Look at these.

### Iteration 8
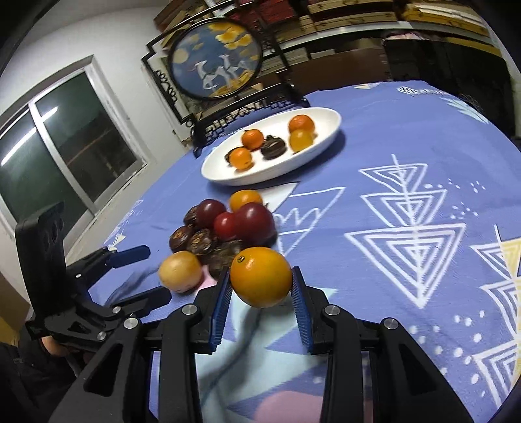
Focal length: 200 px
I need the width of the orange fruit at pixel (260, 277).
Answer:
3.5 centimeters

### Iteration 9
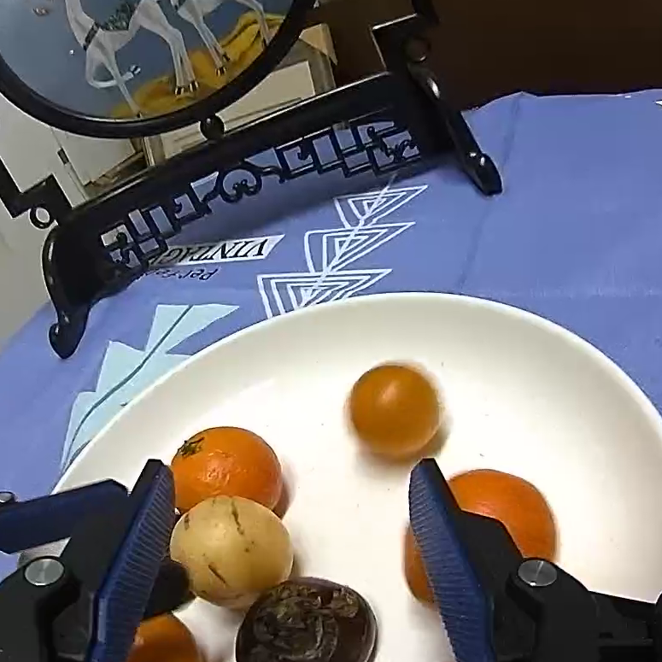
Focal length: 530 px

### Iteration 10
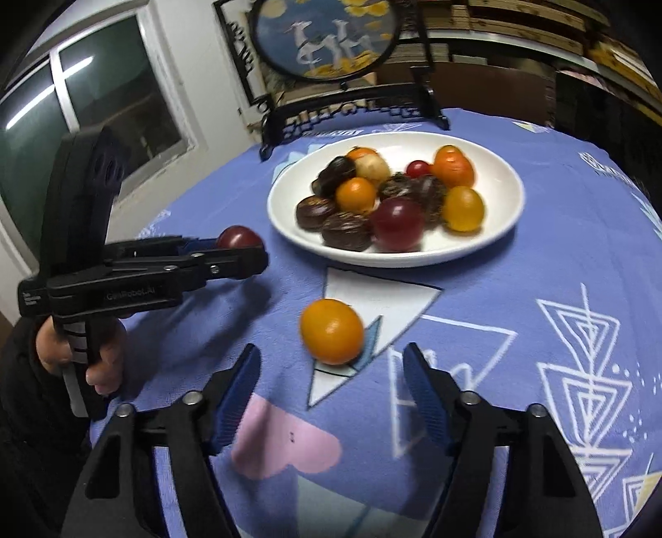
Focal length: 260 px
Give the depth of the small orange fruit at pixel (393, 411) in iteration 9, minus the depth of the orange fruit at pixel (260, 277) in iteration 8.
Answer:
8.2 centimeters
